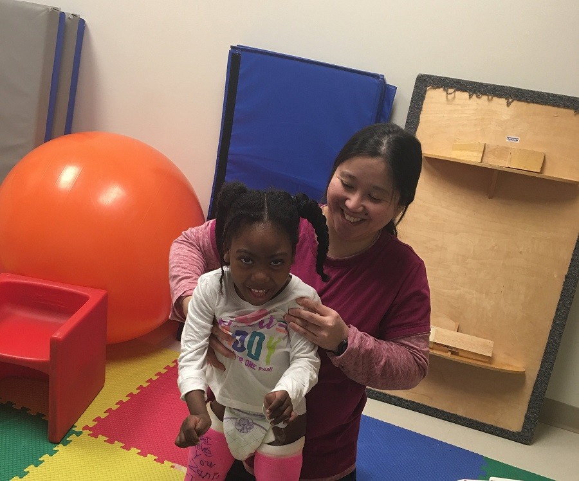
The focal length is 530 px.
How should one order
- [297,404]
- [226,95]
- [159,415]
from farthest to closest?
[226,95], [159,415], [297,404]

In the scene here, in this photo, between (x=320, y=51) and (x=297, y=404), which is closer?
(x=297, y=404)

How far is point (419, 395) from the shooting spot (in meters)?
2.50

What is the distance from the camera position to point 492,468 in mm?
2135

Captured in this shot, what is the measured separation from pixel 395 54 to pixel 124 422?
1.96 metres

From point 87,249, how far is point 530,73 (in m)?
2.02

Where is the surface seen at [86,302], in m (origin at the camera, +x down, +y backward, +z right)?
(0.23, -1.98, -0.76)

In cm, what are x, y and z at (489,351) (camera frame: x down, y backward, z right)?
(50, -237, 90)

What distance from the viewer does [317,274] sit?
1.28 meters

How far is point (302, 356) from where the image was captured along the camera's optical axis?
3.65 ft

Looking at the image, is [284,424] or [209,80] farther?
[209,80]

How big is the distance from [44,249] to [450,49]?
76.0 inches

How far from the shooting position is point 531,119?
228cm

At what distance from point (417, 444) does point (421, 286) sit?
1203 mm

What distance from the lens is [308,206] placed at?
1.10 meters

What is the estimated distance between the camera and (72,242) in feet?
6.73

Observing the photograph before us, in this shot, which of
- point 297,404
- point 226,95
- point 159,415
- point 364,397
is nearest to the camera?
point 297,404

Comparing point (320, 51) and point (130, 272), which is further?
point (320, 51)

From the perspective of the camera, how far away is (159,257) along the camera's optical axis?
2.22m

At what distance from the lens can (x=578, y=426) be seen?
2.52 m

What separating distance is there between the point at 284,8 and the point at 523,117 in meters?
1.22

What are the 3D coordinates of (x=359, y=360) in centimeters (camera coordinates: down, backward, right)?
(26, -116, 15)

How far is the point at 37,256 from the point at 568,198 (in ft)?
7.28
